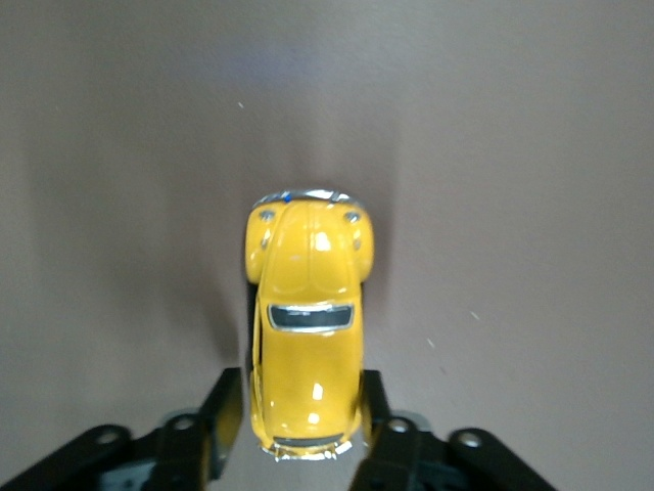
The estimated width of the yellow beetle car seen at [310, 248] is 3.8 cm.
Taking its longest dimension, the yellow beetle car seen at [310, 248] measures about 9.9 cm.
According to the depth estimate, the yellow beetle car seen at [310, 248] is 13.1 cm from the camera.
